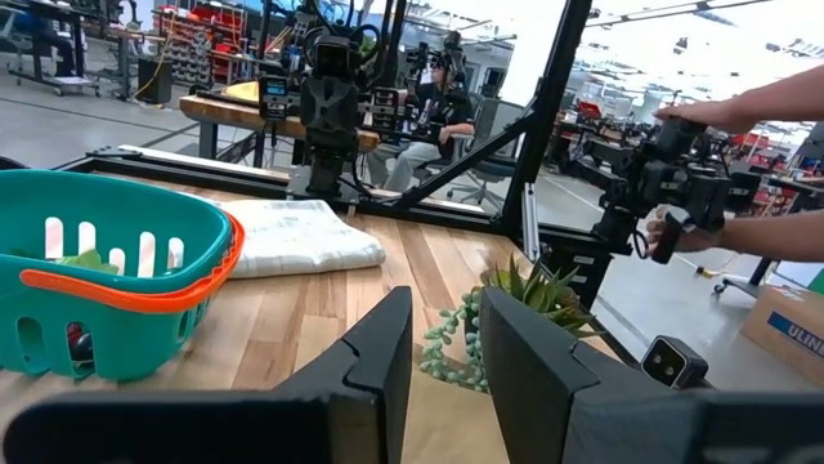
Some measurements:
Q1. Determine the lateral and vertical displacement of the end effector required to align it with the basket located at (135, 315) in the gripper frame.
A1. Move 7.5 inches left and 3.3 inches down.

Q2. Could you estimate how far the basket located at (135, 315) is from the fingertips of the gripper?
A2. 9.7 inches in a straight line.

